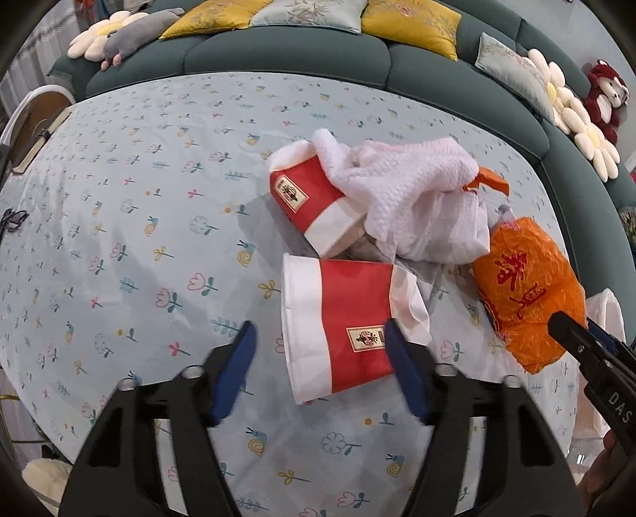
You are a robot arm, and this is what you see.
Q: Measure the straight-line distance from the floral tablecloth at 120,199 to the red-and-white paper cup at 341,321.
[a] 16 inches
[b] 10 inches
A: b
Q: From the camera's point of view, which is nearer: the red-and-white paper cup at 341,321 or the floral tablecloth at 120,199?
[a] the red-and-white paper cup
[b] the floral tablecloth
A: a
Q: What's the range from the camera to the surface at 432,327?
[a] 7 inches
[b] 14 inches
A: a
